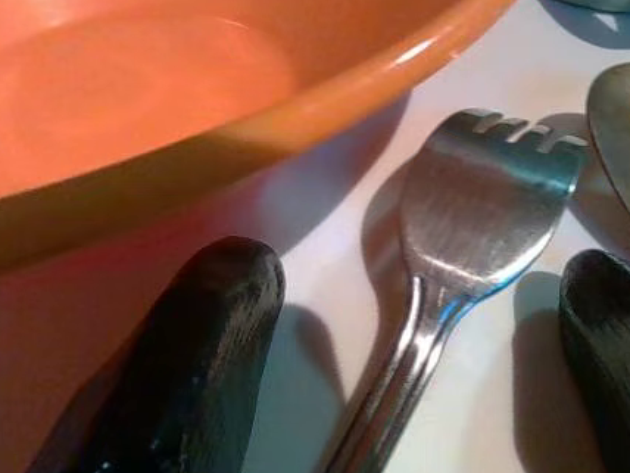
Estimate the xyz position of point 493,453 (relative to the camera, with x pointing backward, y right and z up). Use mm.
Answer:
(-89, 27, -33)

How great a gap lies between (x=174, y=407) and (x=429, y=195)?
6.2 centimetres

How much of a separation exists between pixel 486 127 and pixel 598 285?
0.042 m

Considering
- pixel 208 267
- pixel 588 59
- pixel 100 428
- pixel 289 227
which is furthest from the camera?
pixel 588 59

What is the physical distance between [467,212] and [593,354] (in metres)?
0.031

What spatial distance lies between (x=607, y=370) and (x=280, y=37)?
0.355 ft

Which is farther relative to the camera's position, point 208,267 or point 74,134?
point 74,134

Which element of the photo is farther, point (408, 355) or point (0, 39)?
point (0, 39)

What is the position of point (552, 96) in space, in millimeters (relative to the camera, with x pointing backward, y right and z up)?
(-142, 58, 34)

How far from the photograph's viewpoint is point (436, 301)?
0.319ft

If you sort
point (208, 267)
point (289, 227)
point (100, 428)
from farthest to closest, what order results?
1. point (289, 227)
2. point (208, 267)
3. point (100, 428)

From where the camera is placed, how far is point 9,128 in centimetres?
14.0

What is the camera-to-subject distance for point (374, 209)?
0.122 m

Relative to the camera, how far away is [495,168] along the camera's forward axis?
109 millimetres

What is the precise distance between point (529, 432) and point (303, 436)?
35 mm

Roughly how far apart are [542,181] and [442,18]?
1.88 inches

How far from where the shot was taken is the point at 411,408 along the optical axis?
0.295ft

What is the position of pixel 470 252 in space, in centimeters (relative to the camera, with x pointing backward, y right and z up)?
(-10.0, 2.6, -0.3)

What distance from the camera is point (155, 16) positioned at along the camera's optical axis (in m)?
0.160

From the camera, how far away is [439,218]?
10.4 centimetres

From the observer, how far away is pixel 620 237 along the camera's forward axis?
0.372ft

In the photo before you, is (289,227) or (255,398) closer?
(255,398)

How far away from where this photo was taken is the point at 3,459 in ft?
0.320
